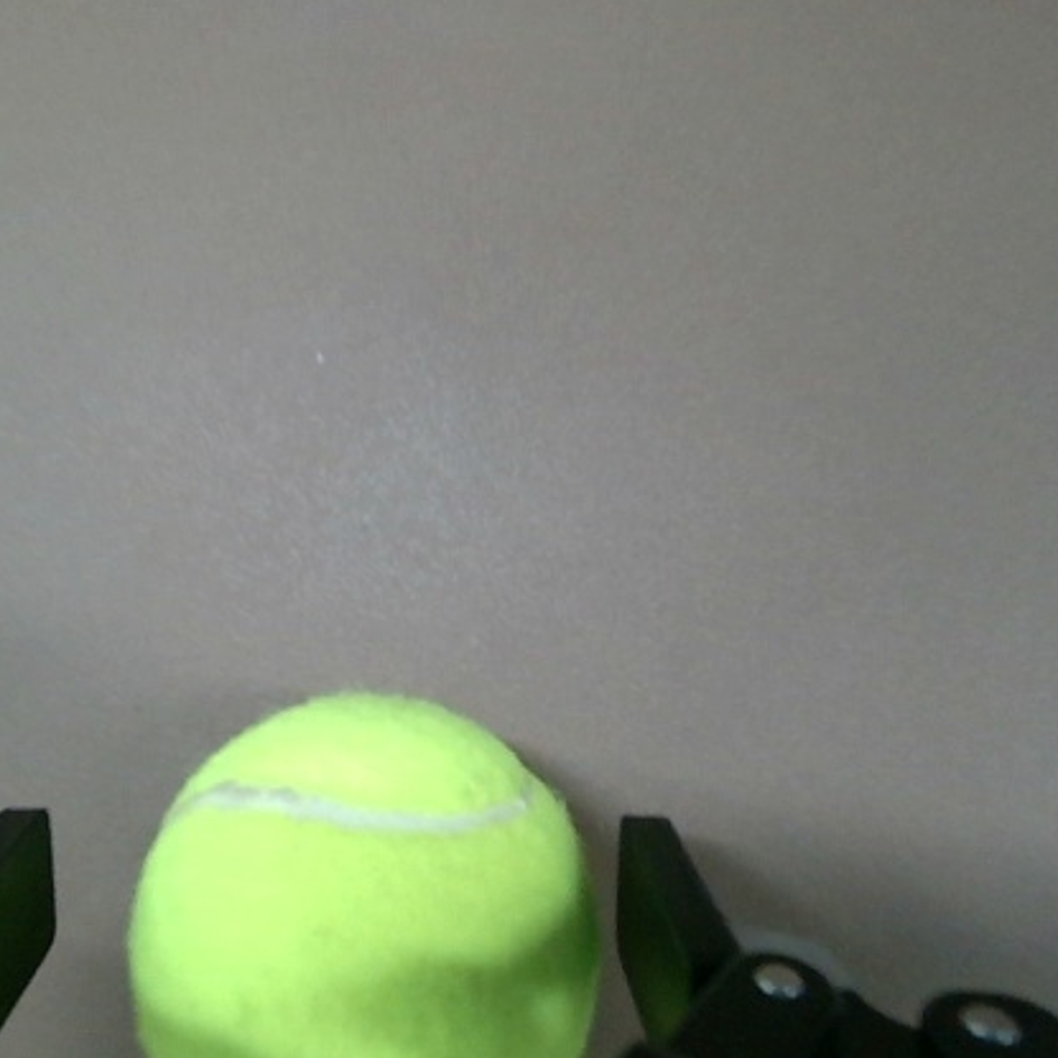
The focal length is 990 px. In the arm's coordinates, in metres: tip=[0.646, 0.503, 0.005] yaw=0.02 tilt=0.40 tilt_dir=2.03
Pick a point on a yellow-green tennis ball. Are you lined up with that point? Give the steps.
Yellow-green tennis ball: pixel (365, 911)
Spot straight below the gripper: (344, 839)
Error right in the picture ≈ 0.013 m
Error up in the picture ≈ -0.004 m
Picture right, in the arm's axes = (cos(yaw), sin(yaw)) = (cos(0.02), sin(0.02)) = (1.000, 0.020)
Picture up, in the arm's axes = (-sin(yaw), cos(yaw)) = (-0.020, 1.000)
Move = error right × picture right + error up × picture up = 0.013 × (1.000, 0.020) + (-0.004) × (-0.020, 1.000) = (0.013, -0.004) m
New position = tip + move = (0.646, 0.503) + (0.013, -0.004) = (0.659, 0.499) m
Distance to move = √(0.013² + (-0.004)²) = 0.014 m
Lined up (within 0.02 m)? 0.014 < 0.02, so yes
